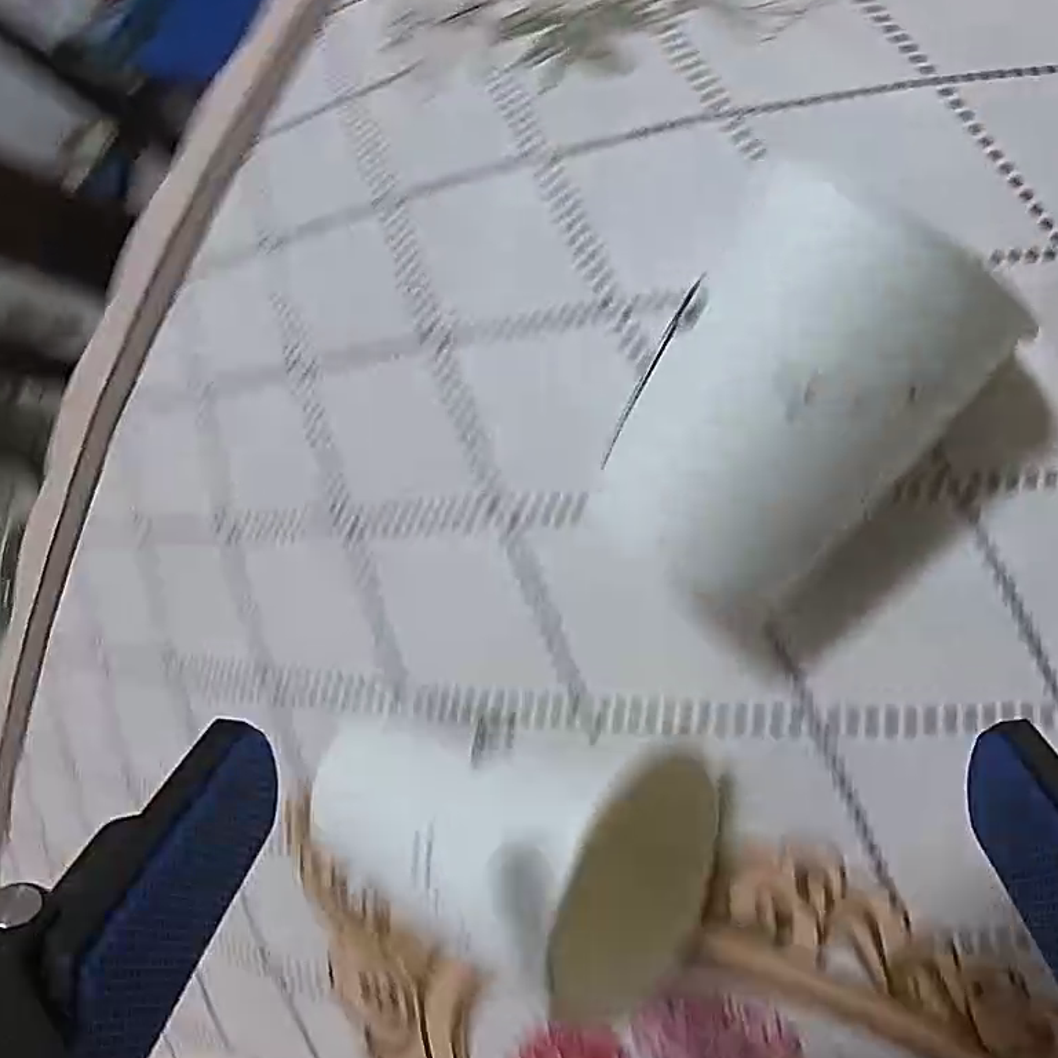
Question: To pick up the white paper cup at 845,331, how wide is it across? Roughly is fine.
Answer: 5 centimeters

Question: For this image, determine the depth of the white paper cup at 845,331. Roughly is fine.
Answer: 15 centimeters

